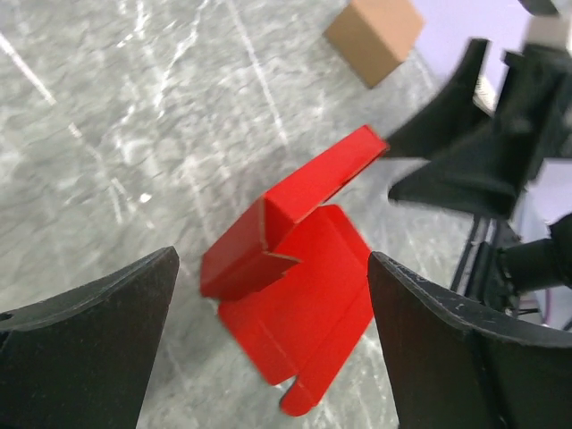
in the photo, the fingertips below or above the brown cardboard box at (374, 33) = Below
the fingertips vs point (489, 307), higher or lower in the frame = Higher
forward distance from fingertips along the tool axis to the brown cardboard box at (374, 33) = 0.343m
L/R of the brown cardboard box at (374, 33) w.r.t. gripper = Right
